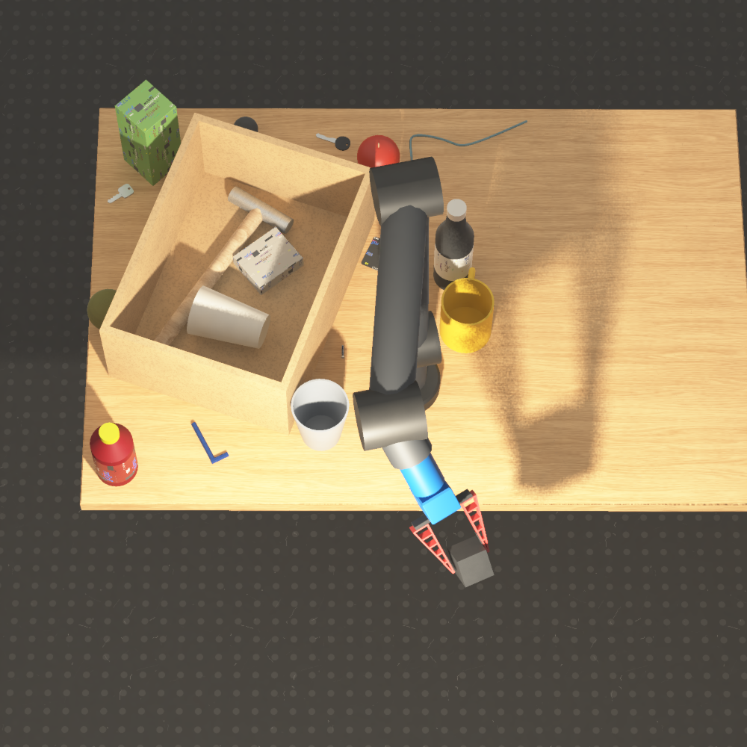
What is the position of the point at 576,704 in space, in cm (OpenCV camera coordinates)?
(36.0, 58.8, 466.9)

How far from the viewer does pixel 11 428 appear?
4.88 metres

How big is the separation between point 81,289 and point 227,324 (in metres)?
0.98

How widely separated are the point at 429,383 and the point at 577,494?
0.29 metres

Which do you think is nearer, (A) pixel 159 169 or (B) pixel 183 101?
(A) pixel 159 169

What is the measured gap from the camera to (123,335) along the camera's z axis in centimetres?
396.2

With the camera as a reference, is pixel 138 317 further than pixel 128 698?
No

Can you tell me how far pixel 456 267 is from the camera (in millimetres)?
4104

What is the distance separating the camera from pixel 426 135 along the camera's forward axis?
4.29m

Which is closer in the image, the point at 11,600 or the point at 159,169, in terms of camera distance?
the point at 159,169

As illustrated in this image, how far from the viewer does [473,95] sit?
5.17 meters

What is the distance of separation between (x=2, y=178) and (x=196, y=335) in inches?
44.26

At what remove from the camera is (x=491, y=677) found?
4.69 meters

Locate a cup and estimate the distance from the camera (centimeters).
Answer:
[226, 320], 408.0 centimeters

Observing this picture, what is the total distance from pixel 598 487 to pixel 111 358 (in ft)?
2.54

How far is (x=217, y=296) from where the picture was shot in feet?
13.44

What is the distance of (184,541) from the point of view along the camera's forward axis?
479.3cm

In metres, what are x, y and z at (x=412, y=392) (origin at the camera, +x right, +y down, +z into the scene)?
(0.053, 0.026, 3.535)
